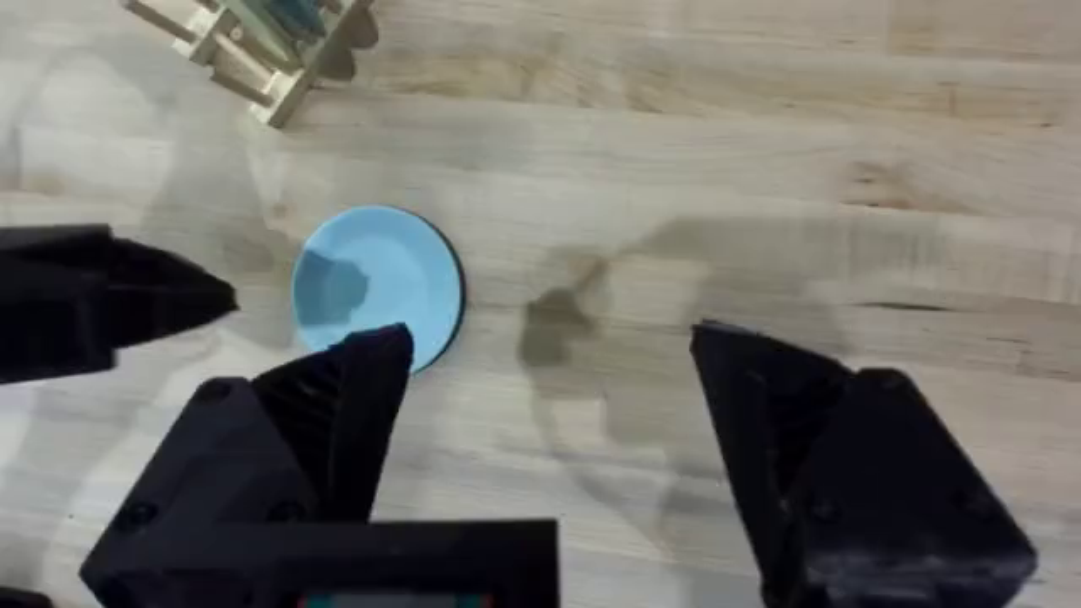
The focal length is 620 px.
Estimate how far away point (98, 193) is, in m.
0.43
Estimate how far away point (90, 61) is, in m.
0.43
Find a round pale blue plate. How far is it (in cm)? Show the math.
Location: (377, 271)
Endpoints: (296, 266), (463, 303)
Size in pixels = sqrt((463 - 296)**2 + (303 - 266)**2) = 171 px
True size ~ 11.5 cm
Depth = focal length * true size / size in pixels = 620 * 11.5 / 171 = 41.7 cm
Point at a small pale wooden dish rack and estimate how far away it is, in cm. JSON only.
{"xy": [276, 83], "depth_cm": 39.8}
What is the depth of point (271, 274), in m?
0.42
